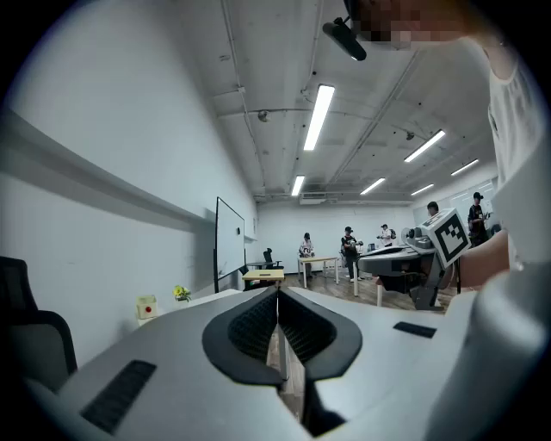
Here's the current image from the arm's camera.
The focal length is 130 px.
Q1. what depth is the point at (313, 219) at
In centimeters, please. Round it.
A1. approx. 575 cm

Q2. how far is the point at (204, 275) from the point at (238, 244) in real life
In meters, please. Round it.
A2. approx. 0.80 m

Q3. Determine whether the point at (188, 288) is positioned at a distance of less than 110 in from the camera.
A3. yep

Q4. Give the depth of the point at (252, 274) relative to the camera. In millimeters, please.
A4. approx. 2101 mm

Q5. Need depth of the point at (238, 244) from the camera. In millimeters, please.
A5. approx. 2172 mm

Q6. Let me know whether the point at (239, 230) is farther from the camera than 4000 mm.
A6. nope

